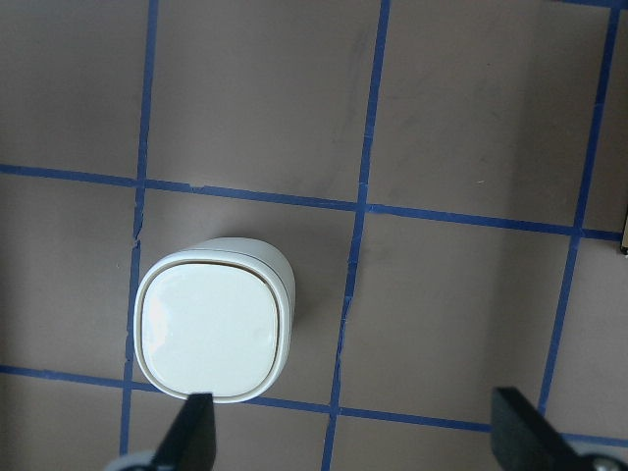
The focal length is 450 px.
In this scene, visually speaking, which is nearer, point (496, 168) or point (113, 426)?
point (496, 168)

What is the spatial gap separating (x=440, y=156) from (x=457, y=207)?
0.193 feet

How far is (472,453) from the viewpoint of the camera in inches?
20.95

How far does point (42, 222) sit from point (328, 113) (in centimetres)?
34.2

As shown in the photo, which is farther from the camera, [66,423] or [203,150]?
[66,423]

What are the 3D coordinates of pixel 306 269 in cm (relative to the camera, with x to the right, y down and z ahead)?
(-1.5, 4.1, 50.9)

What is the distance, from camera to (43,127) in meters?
0.494

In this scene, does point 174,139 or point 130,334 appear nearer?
point 174,139

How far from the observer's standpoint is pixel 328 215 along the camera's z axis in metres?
0.500

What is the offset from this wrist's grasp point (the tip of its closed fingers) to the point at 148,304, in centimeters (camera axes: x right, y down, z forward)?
(-15.3, 0.0, 21.6)

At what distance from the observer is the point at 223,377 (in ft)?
1.256

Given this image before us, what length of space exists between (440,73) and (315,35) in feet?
0.447

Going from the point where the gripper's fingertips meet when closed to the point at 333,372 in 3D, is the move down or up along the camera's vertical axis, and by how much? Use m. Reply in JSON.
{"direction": "down", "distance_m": 0.102}

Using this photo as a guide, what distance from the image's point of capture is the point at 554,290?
1.652 ft

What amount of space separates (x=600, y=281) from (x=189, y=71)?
502mm

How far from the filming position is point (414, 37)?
1.547ft

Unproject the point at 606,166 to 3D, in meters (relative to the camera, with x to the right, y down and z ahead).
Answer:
(0.307, -0.071, 0.483)

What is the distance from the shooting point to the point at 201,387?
0.385 m

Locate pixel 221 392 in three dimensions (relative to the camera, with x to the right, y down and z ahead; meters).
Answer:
(-0.084, 0.137, 0.385)

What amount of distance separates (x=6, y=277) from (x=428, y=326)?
488mm

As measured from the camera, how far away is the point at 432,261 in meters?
0.503

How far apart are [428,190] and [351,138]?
0.100 meters

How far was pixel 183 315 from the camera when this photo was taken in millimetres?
375

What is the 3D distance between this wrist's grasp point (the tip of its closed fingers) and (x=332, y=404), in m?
0.396

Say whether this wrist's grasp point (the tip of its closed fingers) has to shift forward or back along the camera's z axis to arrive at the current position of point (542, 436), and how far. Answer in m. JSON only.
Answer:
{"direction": "back", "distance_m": 0.045}
